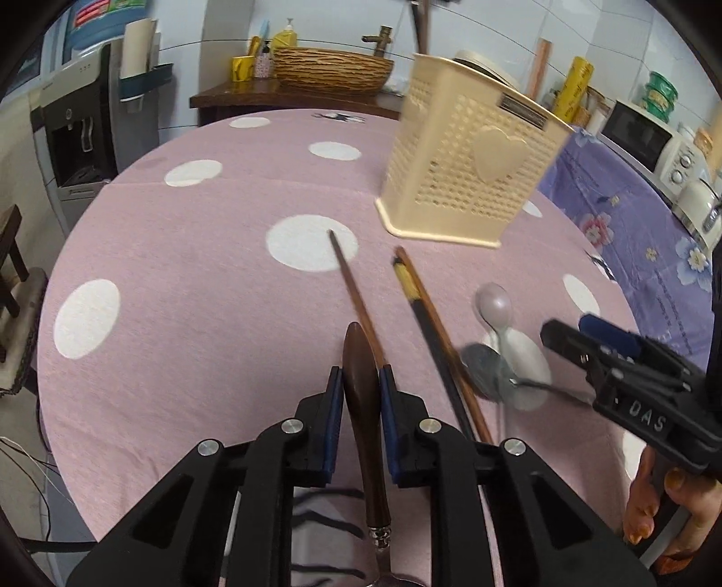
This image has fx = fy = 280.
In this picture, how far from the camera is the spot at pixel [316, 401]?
roughly 3.7 inches
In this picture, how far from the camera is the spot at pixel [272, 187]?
roughly 9.9 inches
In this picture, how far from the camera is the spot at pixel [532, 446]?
roughly 5.5 inches
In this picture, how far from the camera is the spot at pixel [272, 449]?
roughly 2.5 inches
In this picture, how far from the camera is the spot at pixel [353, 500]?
roughly 4.2 inches
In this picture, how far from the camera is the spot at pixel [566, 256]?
roughly 12.5 inches
